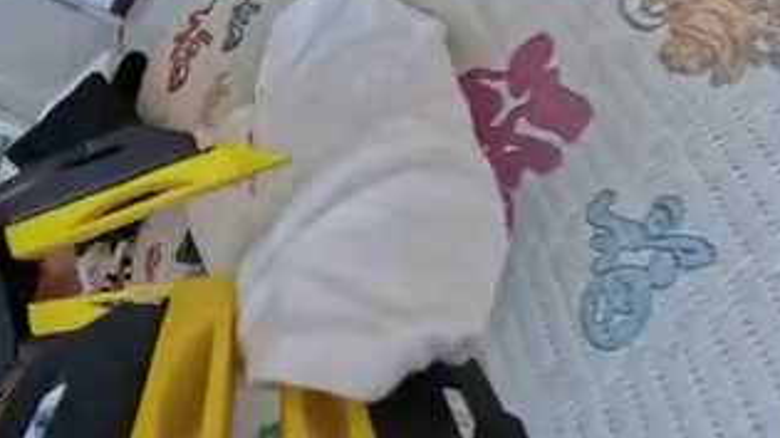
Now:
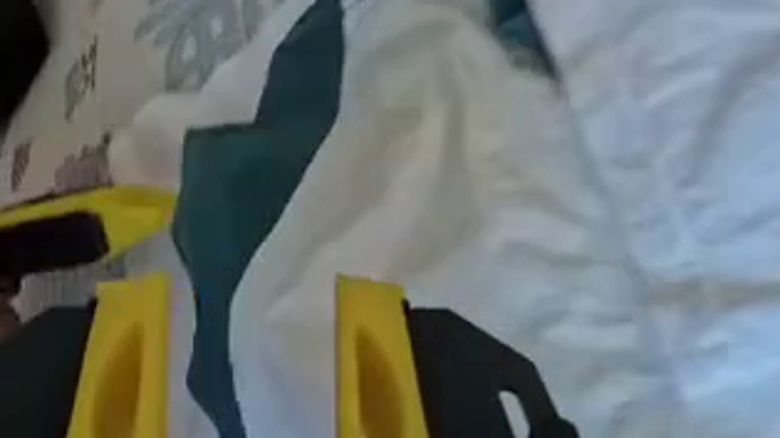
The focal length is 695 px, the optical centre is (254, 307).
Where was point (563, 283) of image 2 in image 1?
[561, 218]
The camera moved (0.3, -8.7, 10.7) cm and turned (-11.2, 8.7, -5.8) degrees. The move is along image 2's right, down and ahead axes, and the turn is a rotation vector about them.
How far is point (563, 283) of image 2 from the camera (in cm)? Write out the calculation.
In image 1: (561, 218)
Lens distortion: too large to triangulate
Depth by eye ≈ 22.8 cm
